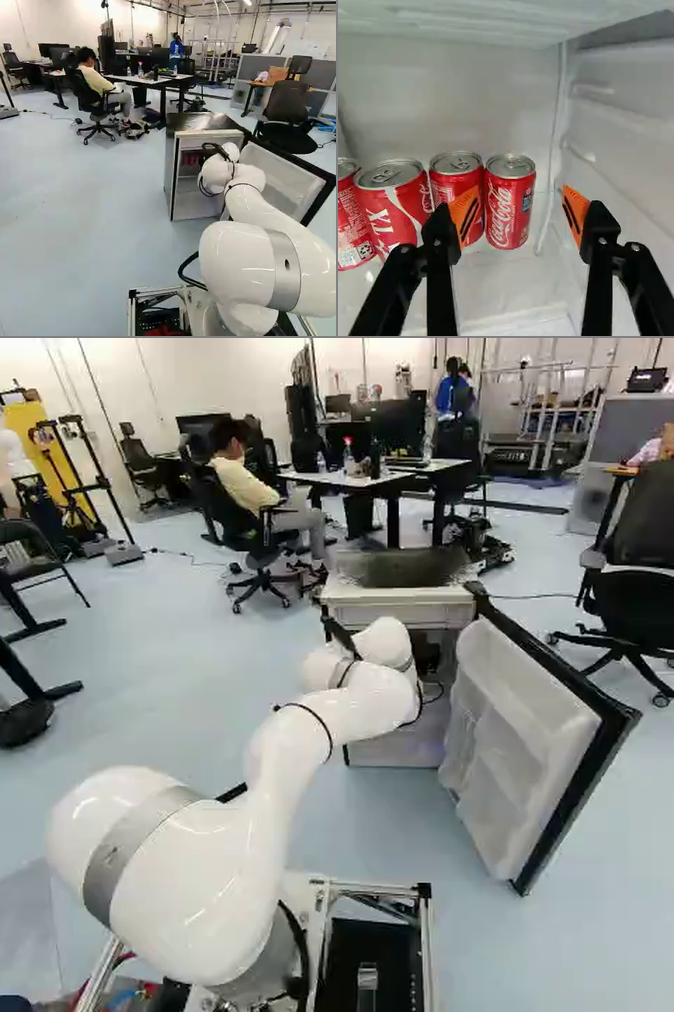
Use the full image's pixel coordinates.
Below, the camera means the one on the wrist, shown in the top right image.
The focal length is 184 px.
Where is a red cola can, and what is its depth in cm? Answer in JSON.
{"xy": [510, 204], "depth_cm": 19.0}
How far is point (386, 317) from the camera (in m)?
0.082
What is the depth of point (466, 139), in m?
0.281
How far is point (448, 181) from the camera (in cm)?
18.0
